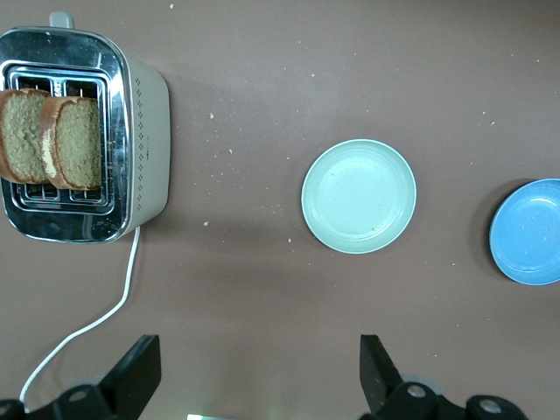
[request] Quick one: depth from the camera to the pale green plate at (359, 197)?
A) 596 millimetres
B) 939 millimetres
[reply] A) 596 millimetres
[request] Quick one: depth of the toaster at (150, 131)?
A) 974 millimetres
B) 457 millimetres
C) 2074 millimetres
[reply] B) 457 millimetres
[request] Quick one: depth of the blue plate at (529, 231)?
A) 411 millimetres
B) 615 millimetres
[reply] B) 615 millimetres
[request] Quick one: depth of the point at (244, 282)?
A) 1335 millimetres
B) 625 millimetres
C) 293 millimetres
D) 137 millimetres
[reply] B) 625 millimetres
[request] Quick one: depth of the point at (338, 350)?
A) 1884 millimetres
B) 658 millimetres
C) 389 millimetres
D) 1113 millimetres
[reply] B) 658 millimetres
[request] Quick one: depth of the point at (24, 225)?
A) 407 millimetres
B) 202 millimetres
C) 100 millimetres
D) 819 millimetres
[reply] A) 407 millimetres
